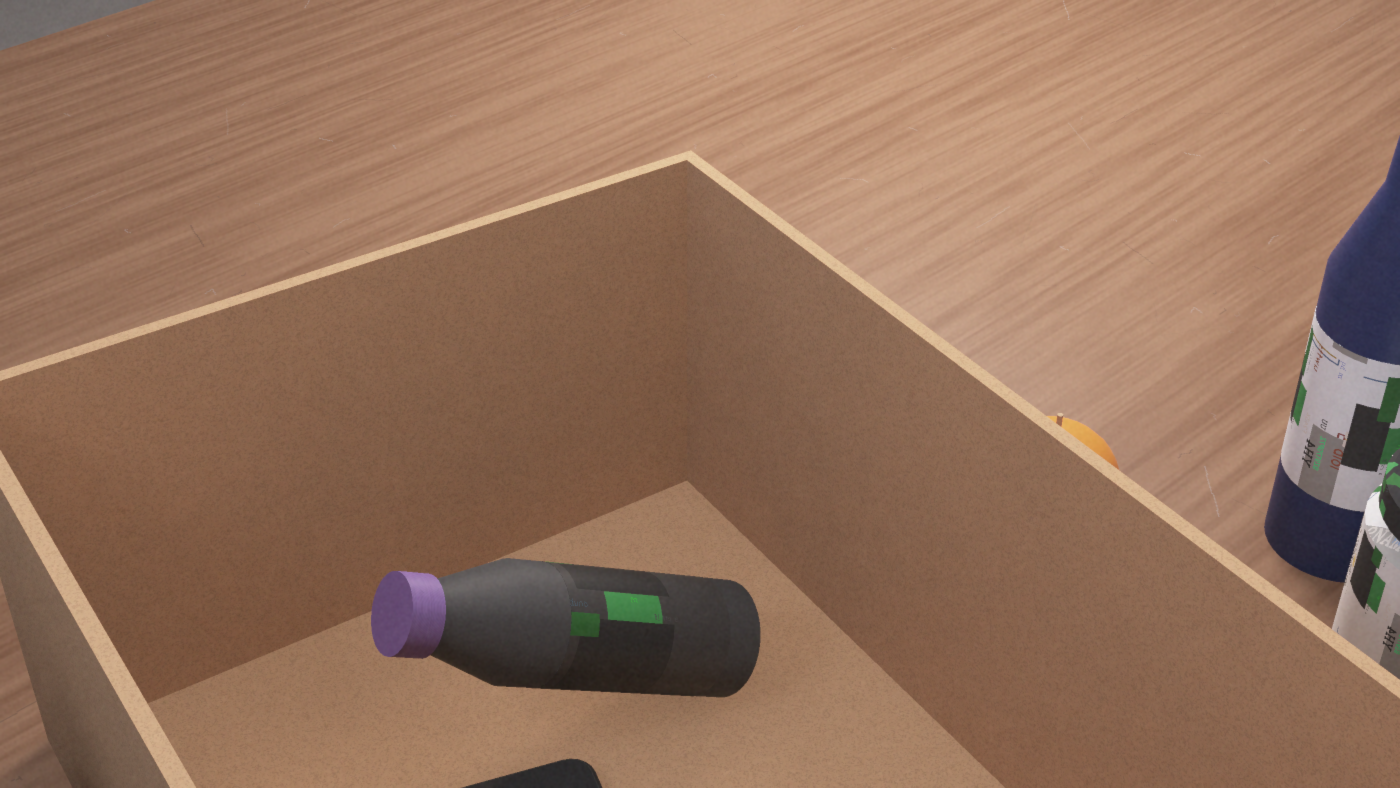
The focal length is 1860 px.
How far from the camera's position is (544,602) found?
665 millimetres

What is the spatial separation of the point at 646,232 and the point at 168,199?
412 millimetres

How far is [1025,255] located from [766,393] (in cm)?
30.4

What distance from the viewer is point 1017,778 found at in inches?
27.39

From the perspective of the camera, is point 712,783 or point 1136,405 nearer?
point 712,783

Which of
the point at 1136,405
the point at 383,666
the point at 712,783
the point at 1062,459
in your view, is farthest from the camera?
the point at 1136,405

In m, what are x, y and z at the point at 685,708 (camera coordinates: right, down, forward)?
(-0.006, 0.125, 0.738)

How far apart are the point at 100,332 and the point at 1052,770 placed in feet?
1.779

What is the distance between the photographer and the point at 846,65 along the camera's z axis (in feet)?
3.931

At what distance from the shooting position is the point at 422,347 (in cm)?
72.6

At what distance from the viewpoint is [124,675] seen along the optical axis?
0.519 meters

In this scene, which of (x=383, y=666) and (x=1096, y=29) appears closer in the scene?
(x=383, y=666)

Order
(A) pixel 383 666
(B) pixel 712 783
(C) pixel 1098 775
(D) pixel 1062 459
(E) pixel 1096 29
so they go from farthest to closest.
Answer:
1. (E) pixel 1096 29
2. (A) pixel 383 666
3. (B) pixel 712 783
4. (C) pixel 1098 775
5. (D) pixel 1062 459

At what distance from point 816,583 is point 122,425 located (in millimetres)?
287

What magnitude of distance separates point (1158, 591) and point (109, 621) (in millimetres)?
389

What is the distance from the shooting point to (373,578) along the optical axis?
2.538 ft

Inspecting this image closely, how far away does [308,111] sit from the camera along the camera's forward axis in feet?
3.758

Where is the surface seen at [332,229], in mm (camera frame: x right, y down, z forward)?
(-204, -91, 1034)

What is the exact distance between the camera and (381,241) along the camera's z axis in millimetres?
1024

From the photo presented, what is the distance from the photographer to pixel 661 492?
0.846m

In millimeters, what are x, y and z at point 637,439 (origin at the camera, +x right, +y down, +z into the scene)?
(-28, 20, 821)

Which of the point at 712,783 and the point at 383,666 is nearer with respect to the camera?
the point at 712,783

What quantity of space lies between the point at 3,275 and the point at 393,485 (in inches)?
14.19
